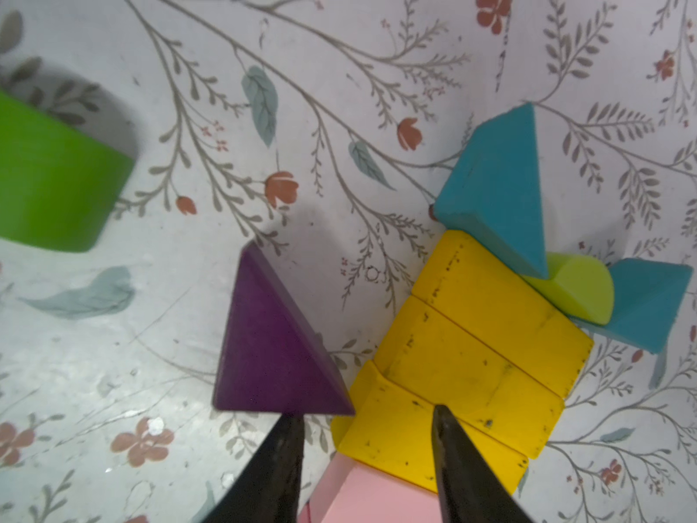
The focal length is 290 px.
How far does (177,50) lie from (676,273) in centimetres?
21.2

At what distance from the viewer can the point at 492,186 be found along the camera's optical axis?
0.300 feet

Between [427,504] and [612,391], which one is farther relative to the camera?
[612,391]

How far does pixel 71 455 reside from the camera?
0.334 feet

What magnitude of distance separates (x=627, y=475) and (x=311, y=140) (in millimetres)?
258

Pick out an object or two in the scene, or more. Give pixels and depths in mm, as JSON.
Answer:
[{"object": "pink block", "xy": [377, 499], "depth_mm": 114}, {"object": "lime half-cylinder", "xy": [581, 290], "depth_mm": 105}, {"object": "green block", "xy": [30, 180], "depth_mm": 77}, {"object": "purple triangle", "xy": [274, 358], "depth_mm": 94}]

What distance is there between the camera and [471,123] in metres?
0.119

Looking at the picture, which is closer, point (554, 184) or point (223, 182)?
point (223, 182)

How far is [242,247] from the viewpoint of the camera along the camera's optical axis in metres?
0.105

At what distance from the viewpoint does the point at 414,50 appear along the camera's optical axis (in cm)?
11.0

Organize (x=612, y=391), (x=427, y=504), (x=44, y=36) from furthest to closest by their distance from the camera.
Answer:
(x=612, y=391) → (x=427, y=504) → (x=44, y=36)

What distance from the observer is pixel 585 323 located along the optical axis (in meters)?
0.121

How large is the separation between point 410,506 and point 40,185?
0.155m

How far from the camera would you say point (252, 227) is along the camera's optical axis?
0.344 ft

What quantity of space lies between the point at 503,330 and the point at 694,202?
0.155 metres

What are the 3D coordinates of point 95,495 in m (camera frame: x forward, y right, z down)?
(0.105, -0.084, 0.073)

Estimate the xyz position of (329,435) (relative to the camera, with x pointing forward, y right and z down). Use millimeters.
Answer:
(122, -7, 67)

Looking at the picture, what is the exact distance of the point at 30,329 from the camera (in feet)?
0.311
